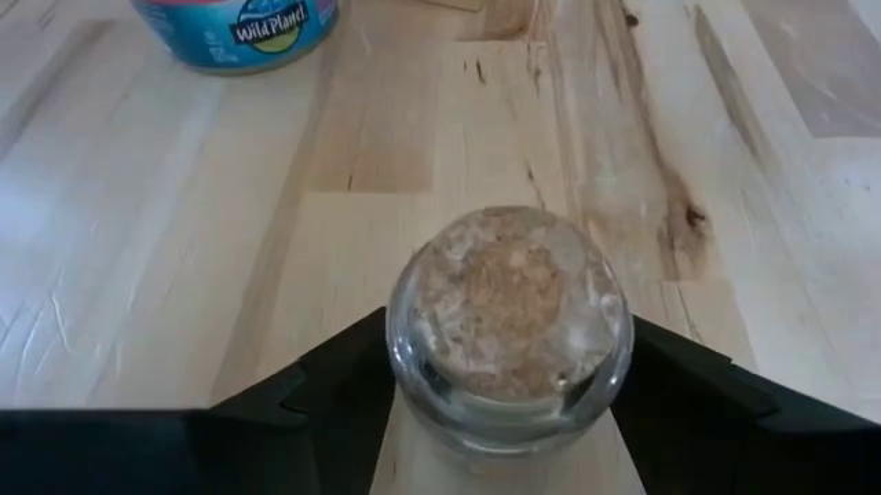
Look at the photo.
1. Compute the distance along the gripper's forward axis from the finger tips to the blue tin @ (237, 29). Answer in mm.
88
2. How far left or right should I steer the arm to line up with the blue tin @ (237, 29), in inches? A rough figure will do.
left 3
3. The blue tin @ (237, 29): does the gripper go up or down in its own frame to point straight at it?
up
